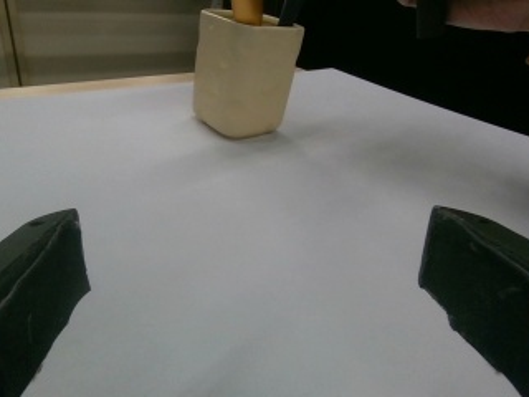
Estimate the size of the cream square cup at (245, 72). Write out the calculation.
Physical span ≈ 10.3 cm
Endpoints: (237, 138), (251, 27)
Span in pixels = √((251 - 237)² + (138 - 27)²) = 112 px
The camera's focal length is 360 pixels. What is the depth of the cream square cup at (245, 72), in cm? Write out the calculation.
Depth = focal length · physical span / span in pixels = 360 · 10.3 / 112 = 33.1 cm
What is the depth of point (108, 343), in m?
0.166
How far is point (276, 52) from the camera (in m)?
0.327
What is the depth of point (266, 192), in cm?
29.4
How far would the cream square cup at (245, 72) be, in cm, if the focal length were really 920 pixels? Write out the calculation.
Depth = focal length · physical span / span in pixels = 920 · 10.3 / 112 = 84.6 cm
